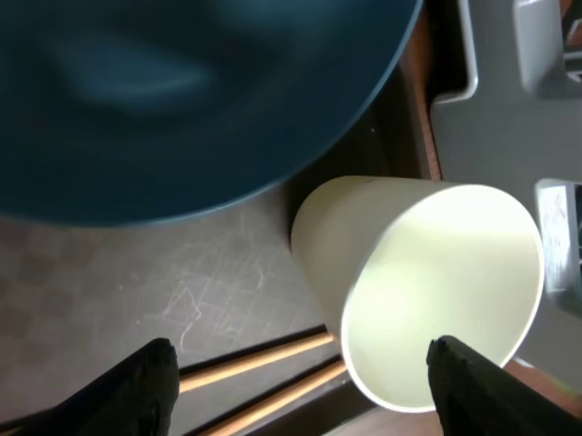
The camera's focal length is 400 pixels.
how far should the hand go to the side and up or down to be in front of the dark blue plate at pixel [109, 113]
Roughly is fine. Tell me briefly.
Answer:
Approximately 7 centimetres left and 4 centimetres up.
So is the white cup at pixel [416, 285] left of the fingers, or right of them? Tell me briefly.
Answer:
I'm going with right.
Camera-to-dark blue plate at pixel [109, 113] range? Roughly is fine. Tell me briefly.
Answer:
Estimated at 15 centimetres.
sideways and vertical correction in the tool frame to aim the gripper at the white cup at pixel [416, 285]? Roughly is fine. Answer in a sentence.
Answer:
It's 5 centimetres right and 3 centimetres down in the gripper's frame.
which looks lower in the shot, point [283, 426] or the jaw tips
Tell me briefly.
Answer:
In the shot, point [283, 426] appears lower than the jaw tips.
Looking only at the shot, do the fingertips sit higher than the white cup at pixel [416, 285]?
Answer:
No.
